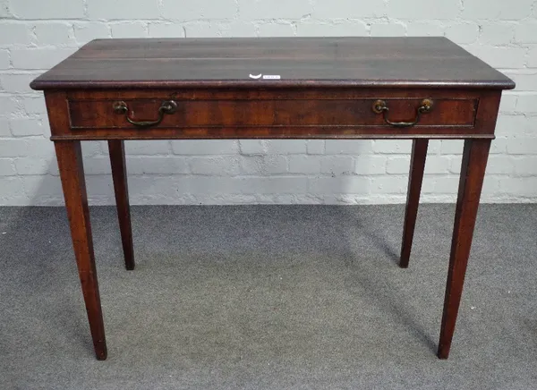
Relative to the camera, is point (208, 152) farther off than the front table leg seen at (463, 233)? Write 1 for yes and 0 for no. 1
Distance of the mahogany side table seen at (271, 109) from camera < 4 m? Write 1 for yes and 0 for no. 1
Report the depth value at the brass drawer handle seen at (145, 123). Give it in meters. 1.81 m
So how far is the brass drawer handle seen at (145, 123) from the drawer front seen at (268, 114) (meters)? 0.26 m
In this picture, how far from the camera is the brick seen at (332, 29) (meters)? 2.60 m
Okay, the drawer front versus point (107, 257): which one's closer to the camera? the drawer front
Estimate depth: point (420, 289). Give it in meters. 2.36 m
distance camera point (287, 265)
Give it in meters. 2.48 m
